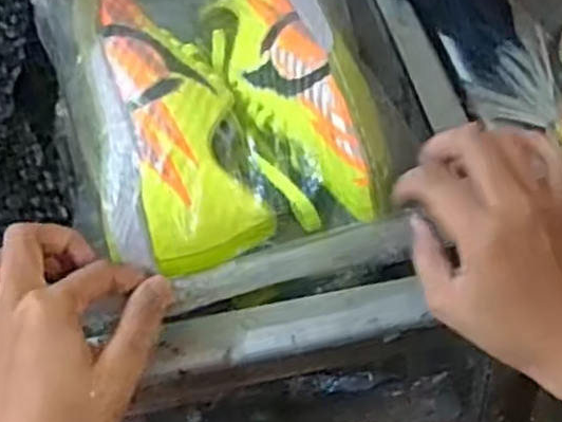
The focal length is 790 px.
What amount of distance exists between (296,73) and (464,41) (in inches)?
7.30

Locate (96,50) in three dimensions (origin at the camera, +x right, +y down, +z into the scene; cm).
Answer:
(-10.7, -9.4, 49.4)

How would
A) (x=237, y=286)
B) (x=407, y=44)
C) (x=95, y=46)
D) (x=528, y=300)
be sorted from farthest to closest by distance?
(x=407, y=44) → (x=95, y=46) → (x=237, y=286) → (x=528, y=300)

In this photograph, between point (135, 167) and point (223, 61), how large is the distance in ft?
0.431

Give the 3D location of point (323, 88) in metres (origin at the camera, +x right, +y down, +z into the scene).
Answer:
(0.025, -0.069, 0.453)

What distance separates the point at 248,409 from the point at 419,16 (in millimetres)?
327

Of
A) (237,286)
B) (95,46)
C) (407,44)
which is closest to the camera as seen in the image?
(237,286)

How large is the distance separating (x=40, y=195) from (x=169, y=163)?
0.341 ft

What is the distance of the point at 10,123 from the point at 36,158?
3.0 centimetres

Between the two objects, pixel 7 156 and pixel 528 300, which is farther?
pixel 7 156

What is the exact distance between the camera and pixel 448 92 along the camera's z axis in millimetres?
557

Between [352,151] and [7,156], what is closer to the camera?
[352,151]

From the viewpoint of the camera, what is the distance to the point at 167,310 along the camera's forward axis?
1.346 ft

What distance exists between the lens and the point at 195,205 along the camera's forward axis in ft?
1.402

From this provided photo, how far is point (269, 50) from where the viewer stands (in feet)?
1.635

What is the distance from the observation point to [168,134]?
0.449 meters

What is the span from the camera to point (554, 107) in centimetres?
53.3

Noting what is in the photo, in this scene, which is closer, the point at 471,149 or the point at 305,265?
the point at 471,149

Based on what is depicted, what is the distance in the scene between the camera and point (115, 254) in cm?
41.9

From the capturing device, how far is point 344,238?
43.4cm

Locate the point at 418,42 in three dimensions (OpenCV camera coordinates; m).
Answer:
(0.106, -0.129, 0.604)

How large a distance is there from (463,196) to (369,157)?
0.247ft

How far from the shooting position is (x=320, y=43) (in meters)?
0.470
